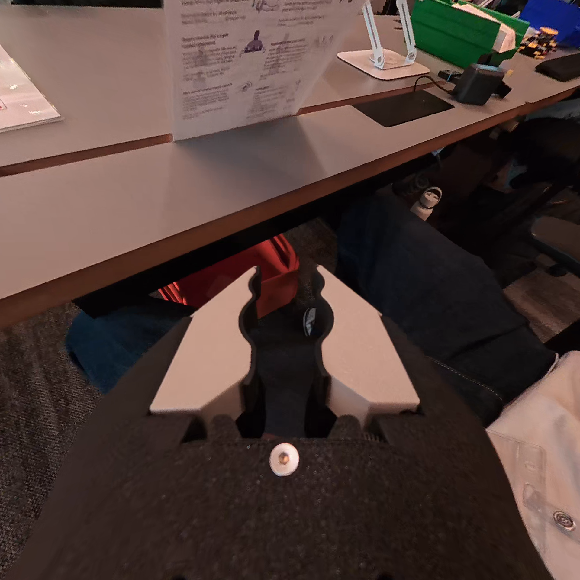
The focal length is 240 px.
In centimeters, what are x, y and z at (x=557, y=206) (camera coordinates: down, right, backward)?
(-31.6, 101.2, -92.1)

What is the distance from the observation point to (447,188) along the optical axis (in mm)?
1407

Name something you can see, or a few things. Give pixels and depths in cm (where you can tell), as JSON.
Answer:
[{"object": "printed sheet", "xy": [251, 62], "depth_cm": 27.9}, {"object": "grey desk", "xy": [125, 194], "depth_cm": 26.5}, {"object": "red bag", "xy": [276, 276]}]

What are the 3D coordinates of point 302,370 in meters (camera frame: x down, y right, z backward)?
(0.093, 0.015, -0.283)

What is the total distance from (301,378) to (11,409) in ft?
3.108

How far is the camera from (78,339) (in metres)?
0.336

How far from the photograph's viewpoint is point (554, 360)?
0.270 metres

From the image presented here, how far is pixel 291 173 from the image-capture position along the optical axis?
32.8cm

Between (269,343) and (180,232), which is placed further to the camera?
(269,343)

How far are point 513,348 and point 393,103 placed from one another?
1.688 ft

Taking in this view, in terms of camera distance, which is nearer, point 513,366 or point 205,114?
point 513,366

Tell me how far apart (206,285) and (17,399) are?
2.050 feet

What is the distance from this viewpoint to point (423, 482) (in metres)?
0.046

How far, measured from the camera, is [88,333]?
1.070ft

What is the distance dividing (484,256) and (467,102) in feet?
2.471

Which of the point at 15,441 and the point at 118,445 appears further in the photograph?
the point at 15,441

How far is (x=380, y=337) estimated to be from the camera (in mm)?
85

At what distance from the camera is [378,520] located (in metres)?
0.042
